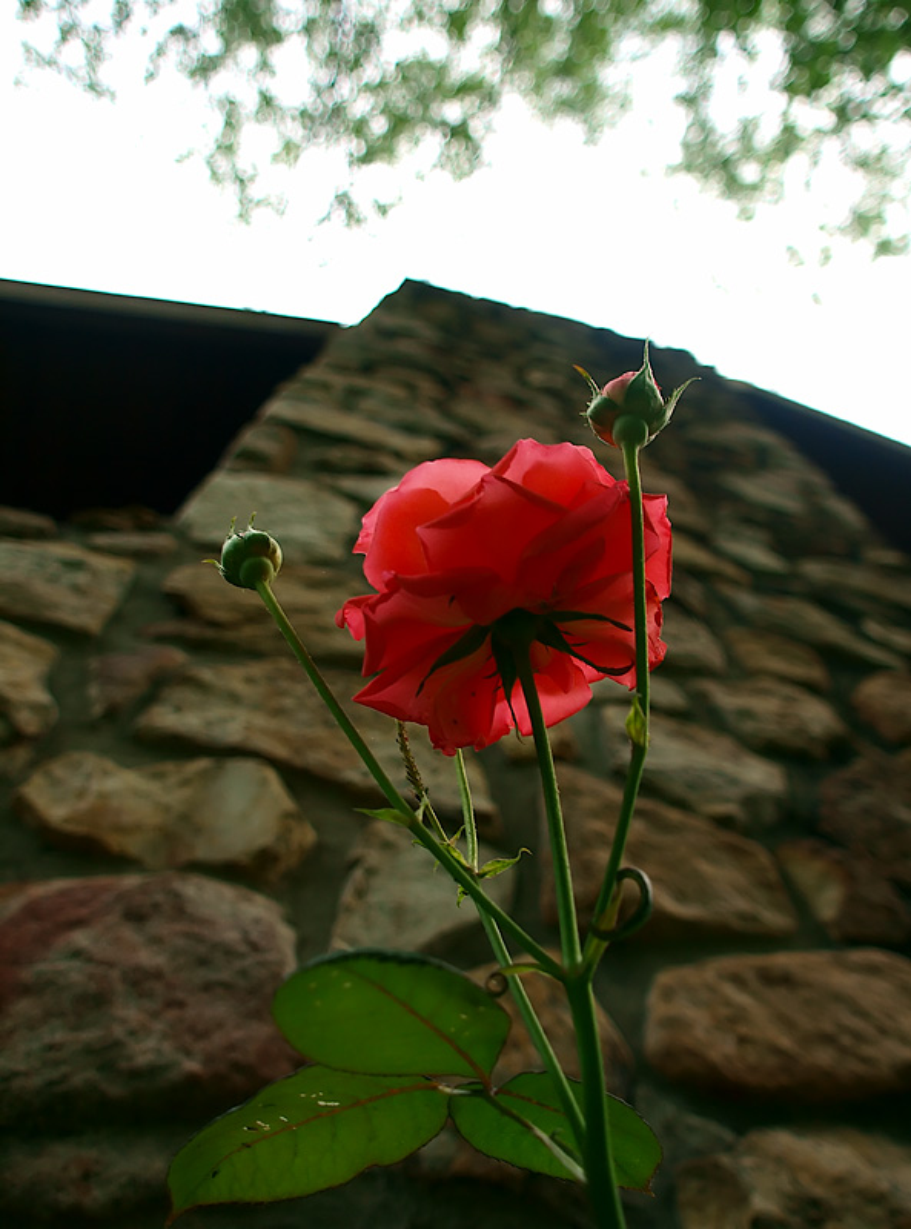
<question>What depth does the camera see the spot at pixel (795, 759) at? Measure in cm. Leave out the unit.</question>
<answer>103.4</answer>
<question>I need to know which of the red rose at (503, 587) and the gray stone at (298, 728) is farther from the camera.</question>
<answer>gray stone</answer>
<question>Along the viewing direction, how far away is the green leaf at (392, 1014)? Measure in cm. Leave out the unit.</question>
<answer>20.8</answer>
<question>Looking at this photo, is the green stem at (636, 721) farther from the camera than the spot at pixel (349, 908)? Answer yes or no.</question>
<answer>no</answer>
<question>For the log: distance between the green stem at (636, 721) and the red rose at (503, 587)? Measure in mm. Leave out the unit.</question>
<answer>51</answer>
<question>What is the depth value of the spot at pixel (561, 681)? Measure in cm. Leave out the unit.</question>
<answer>29.2</answer>
